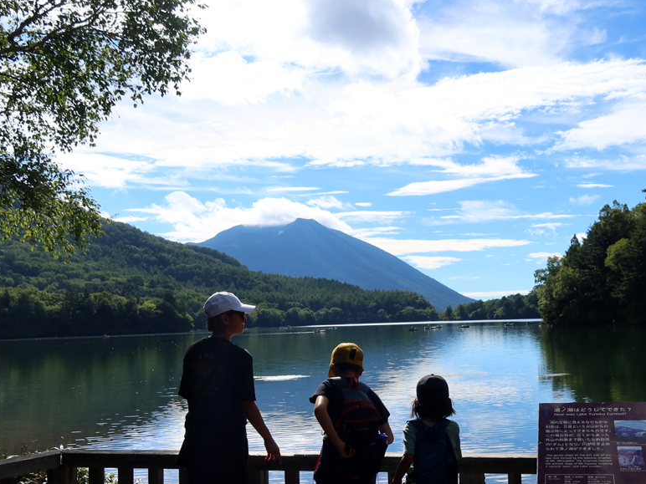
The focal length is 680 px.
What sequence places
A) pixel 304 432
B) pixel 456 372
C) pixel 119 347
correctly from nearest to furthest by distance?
pixel 304 432
pixel 456 372
pixel 119 347

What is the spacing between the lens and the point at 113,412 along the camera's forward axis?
979 inches

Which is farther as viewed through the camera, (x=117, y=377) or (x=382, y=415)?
(x=117, y=377)

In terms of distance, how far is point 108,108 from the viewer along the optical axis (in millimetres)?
10938

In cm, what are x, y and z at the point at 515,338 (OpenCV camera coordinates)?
(2033, 1018, 6984)

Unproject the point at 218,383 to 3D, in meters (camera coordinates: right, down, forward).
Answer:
(-0.62, 0.85, 4.11)

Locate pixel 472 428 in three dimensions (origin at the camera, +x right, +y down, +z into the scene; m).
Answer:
(4.09, 5.11, 18.01)

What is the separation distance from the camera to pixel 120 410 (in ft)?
83.0

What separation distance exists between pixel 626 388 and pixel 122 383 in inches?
971

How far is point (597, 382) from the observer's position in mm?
25709

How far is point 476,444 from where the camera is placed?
15.7 meters

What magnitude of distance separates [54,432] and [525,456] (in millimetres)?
19557

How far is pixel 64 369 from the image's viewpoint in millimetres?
46570

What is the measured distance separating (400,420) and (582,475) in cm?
1647

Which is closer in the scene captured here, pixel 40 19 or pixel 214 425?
pixel 214 425

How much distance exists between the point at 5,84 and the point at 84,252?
2823mm

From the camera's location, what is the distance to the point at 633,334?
192ft

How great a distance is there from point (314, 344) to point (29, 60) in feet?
220

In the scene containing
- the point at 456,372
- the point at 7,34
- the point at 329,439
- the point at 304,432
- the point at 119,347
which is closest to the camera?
the point at 329,439

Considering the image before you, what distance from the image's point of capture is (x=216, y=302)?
431 cm

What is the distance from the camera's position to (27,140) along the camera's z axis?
10583 mm

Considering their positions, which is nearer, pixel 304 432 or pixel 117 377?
pixel 304 432

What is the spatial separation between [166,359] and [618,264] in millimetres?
49357
